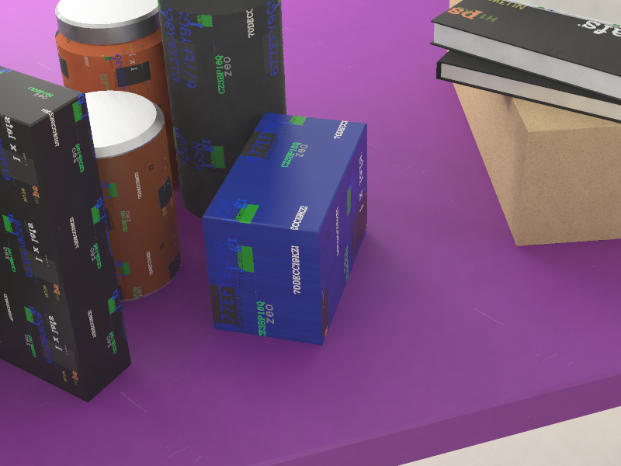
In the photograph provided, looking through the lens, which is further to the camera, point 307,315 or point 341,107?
point 341,107

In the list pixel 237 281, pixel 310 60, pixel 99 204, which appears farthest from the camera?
pixel 310 60

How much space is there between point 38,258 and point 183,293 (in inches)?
5.45

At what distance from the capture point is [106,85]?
2.277 feet

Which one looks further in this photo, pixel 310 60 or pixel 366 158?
pixel 310 60

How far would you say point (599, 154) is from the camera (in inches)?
25.90

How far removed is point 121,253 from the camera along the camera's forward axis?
2.083 feet

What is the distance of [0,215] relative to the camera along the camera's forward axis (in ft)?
1.778

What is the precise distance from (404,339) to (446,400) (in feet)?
0.175

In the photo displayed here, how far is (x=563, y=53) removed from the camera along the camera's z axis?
659 millimetres

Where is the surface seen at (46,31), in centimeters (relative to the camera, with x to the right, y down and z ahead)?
(-23.8, -18.1, 97.7)

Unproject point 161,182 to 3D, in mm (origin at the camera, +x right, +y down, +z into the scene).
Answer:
(-87, -29, 630)

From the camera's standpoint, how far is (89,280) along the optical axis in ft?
1.834

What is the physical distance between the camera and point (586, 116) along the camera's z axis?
0.656m

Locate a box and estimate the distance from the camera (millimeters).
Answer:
(287, 227), 580 millimeters

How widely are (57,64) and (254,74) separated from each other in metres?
0.318

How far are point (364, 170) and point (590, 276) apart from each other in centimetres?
15.4

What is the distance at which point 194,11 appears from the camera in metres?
0.638
